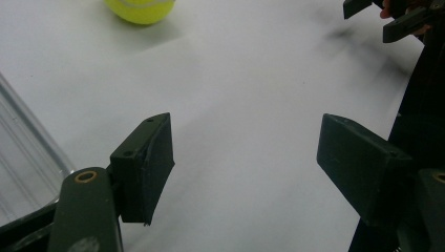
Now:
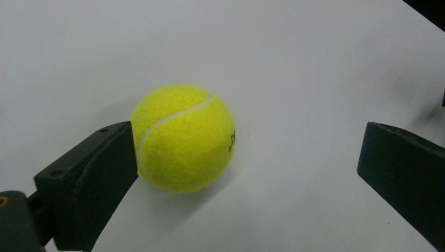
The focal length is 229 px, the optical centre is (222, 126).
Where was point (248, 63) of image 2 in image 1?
out of view
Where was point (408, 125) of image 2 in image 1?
[325, 36]
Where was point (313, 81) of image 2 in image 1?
out of view
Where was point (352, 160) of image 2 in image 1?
[279, 46]
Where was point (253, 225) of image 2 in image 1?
[199, 65]
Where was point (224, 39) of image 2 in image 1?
out of view
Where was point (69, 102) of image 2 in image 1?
out of view
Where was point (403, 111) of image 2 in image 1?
[322, 28]
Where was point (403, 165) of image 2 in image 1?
on the gripper
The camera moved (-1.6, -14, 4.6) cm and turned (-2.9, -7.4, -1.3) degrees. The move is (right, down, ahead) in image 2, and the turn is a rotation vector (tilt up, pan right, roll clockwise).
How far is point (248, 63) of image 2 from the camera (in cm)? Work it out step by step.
In image 1: out of view, so can't triangulate
Estimated depth ≈ 23.3 cm
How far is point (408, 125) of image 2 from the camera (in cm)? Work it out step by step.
In image 1: (325, 36)
Lens distortion: small
Without the rotation = (325, 36) rotated by (2.9, 7.4, 1.3) degrees = (368, 18)
Parallax in y = 18 - 125 = -107 px
Pixels from centre = 18 - 126 = -108 px
Depth = (focal length · move down - pixels from centre · move ahead) / parallax = (229 · (-14) - (-108) · 4.6) / (-107) = (-3206 - (-496.8)) / (-107) = -2709.2 / (-107) = 25.3 cm
